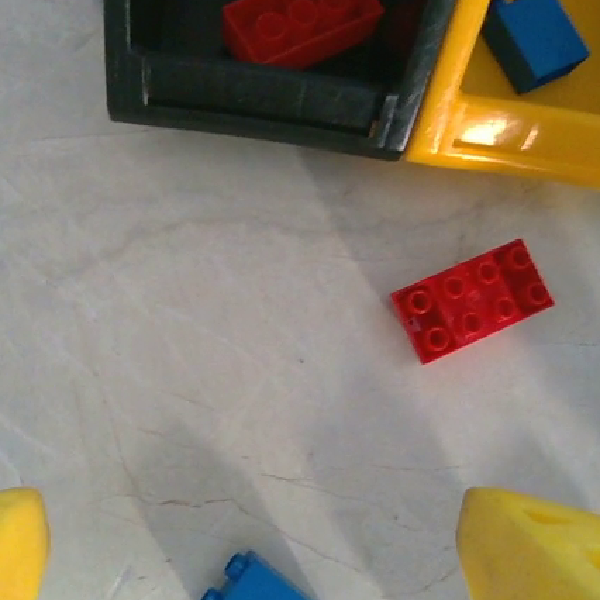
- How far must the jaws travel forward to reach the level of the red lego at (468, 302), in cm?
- About 13.6 cm
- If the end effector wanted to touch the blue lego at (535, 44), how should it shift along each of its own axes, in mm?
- 132 mm to the right, then 72 mm up, then 211 mm forward
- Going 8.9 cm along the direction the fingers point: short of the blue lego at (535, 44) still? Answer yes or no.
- Yes
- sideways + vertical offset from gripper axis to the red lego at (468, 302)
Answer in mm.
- 90 mm to the right, then 24 mm down
